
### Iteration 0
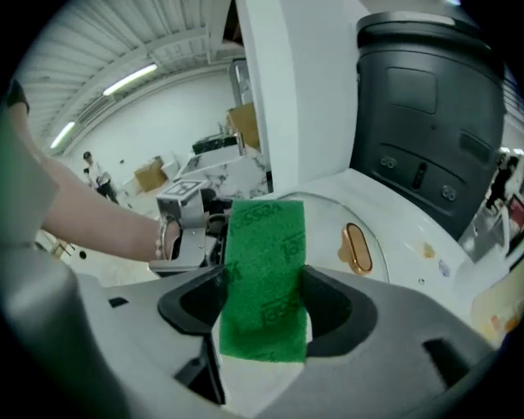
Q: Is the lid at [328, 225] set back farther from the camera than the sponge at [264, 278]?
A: Yes
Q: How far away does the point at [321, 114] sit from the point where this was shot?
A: Around 26.0 centimeters
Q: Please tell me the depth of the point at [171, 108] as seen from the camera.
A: Around 219.7 centimeters
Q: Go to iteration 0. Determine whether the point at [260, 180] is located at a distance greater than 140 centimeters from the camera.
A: No

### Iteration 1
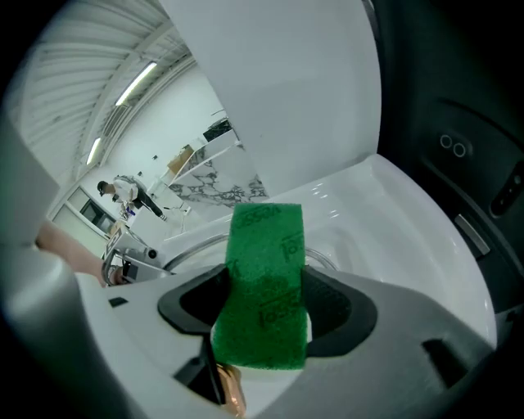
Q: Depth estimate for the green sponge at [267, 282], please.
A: Around 9.6 centimeters
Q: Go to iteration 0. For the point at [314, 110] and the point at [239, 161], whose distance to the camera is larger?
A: The point at [239, 161]
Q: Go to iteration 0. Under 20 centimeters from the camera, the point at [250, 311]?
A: Yes

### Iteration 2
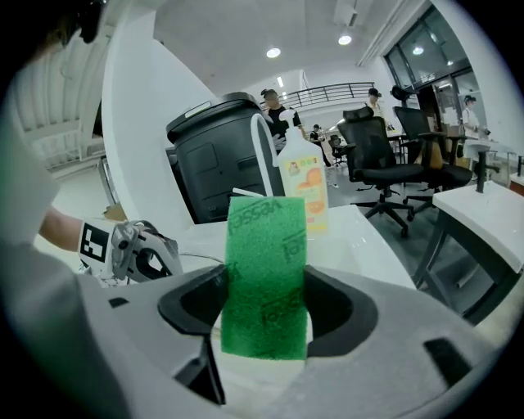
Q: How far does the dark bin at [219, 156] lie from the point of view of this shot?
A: Around 54.1 centimeters

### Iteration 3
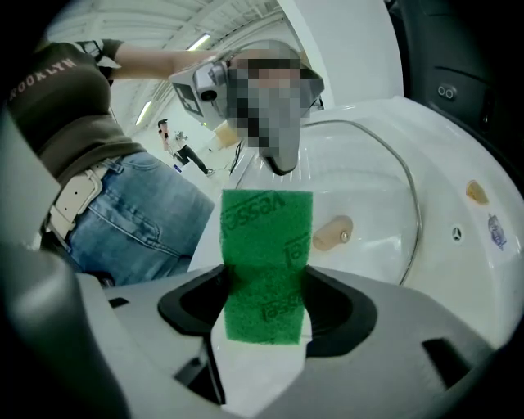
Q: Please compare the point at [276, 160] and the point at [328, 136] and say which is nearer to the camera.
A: The point at [276, 160]
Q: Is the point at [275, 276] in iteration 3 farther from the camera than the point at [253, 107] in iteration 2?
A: No
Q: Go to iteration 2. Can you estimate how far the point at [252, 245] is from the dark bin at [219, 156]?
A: Around 54.5 centimeters
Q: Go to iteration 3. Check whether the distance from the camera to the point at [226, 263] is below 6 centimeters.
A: No
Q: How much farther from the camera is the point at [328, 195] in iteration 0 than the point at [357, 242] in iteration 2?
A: 7.5 centimeters
